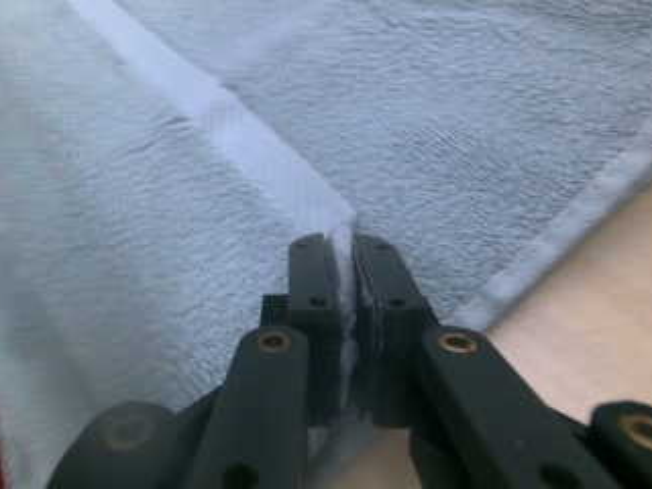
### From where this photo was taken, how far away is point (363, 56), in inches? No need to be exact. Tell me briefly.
Seen from the camera, point (363, 56) lies at a depth of 7 inches.

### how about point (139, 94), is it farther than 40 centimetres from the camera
nope

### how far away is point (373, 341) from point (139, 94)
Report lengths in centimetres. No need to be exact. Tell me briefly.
In the real scene, point (139, 94) and point (373, 341) are separated by 15 centimetres, point to point.

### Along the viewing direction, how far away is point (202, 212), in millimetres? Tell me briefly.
Point (202, 212) is at a depth of 143 millimetres.

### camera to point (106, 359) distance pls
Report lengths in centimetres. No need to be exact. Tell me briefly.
The range from the camera to point (106, 359) is 12 centimetres.

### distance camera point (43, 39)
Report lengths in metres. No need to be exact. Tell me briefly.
The z-distance from the camera to point (43, 39) is 0.21 metres.

